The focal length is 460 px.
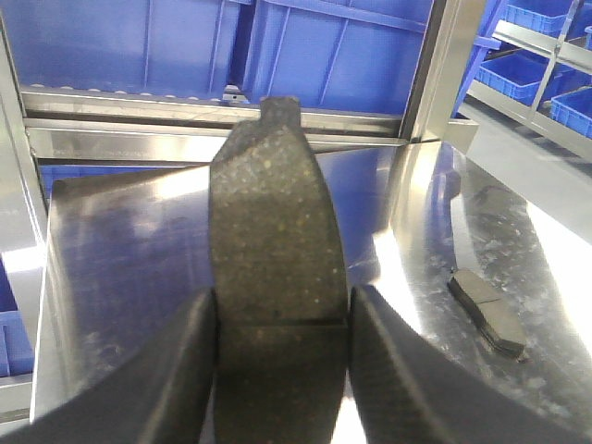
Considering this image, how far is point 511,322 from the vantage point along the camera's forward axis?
0.43 m

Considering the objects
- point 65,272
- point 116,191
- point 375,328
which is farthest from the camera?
point 116,191

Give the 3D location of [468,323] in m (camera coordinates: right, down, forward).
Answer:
(0.178, 0.117, 0.444)

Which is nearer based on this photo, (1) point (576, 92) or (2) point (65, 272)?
(2) point (65, 272)

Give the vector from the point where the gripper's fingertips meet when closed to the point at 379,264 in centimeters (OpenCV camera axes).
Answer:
(10.6, 3.8, 38.5)

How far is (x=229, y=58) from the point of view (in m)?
0.73

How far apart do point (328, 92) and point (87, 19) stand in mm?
382

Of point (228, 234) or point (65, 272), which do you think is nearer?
point (228, 234)

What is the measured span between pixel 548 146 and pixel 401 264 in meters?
3.01

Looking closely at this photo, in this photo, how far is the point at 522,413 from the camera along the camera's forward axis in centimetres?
6.8

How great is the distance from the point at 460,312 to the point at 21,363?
0.80 m

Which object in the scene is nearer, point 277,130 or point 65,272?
point 277,130

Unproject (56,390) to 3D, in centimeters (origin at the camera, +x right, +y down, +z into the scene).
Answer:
(-17.1, 14.3, 35.1)

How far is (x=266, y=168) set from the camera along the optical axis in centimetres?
10.8

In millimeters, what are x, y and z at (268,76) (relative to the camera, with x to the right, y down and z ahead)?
(-23, -200, 731)

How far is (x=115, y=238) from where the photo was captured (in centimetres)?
50.5

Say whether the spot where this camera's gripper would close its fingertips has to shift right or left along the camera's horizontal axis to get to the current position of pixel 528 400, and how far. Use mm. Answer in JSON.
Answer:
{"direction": "right", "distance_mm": 201}

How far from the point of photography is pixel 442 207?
617mm

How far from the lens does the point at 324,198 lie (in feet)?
0.36

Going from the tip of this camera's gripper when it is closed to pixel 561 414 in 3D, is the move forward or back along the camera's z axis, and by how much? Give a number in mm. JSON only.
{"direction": "forward", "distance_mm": 251}

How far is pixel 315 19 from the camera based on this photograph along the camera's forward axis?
2.295 ft

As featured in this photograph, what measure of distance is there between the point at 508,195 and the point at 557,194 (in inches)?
86.70

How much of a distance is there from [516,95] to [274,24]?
3.00m

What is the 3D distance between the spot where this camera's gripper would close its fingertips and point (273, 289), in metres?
0.01

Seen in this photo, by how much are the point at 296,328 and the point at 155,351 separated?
3.8cm

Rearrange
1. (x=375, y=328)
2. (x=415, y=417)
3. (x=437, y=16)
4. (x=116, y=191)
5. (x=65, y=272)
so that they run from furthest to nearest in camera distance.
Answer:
(x=437, y=16) > (x=116, y=191) > (x=65, y=272) > (x=375, y=328) > (x=415, y=417)

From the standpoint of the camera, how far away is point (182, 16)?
0.67 metres
